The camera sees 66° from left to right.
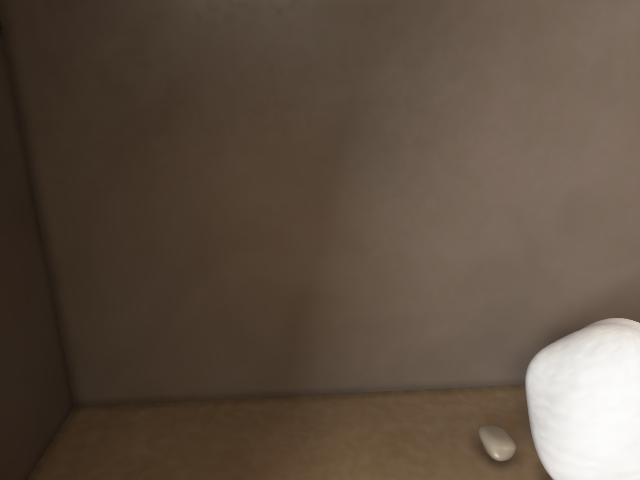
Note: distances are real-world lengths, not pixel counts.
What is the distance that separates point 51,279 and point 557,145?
5.929 ft

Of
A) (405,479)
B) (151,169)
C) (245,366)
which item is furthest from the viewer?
(245,366)

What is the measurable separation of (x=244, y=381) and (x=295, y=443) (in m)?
0.34

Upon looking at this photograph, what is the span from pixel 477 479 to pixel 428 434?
231mm

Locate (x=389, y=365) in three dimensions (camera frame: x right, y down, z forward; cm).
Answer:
(27.0, 48.7, 191.8)

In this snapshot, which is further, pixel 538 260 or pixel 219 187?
pixel 538 260

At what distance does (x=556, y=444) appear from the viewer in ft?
4.53

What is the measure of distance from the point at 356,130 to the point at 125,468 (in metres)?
1.32

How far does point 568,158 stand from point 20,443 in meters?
2.00

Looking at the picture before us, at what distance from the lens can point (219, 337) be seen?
183.2 centimetres

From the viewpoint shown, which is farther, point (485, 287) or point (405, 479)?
point (485, 287)

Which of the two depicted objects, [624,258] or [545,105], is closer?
[545,105]

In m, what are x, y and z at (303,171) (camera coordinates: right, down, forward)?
(-0.055, -0.230, 1.661)

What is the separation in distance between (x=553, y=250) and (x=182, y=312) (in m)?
1.37

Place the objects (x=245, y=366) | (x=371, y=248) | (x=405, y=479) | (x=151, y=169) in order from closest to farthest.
(x=405, y=479), (x=151, y=169), (x=371, y=248), (x=245, y=366)

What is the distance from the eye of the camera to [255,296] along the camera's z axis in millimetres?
1791

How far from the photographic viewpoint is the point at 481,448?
1649mm

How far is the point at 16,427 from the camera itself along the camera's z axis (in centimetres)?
148.6

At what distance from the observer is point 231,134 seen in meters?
1.61

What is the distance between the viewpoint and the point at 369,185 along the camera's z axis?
1691mm

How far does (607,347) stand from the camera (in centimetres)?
135.0

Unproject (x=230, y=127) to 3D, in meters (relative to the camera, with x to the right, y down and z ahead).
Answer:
(-0.290, -0.364, 1.600)

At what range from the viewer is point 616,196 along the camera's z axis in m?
1.76
